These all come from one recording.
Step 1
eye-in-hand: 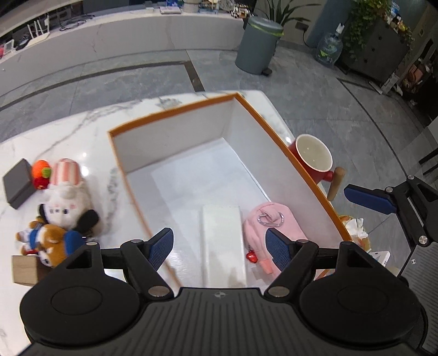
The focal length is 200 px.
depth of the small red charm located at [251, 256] roughly 30.3 centimeters
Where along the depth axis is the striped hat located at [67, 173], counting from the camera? roughly 24.0 centimeters
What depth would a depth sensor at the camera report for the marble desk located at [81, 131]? roughly 35.4 centimeters
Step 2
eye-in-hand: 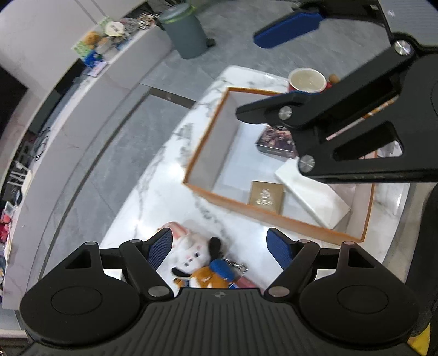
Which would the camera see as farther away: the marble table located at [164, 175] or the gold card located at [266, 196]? the marble table
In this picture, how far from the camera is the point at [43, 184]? roughly 110.9 centimeters
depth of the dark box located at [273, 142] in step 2 roughly 34.4 centimeters
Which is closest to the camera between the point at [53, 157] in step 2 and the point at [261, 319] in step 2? the point at [261, 319] in step 2
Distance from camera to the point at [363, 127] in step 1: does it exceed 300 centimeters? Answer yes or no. no
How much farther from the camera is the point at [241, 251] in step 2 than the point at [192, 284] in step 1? 6.1 centimeters
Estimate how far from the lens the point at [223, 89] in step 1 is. roughly 113.6 centimeters
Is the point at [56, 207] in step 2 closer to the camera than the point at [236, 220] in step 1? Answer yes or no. no
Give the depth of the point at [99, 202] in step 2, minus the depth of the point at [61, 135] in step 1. 72.8 centimeters
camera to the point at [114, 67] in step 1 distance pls roughly 107.9 centimeters
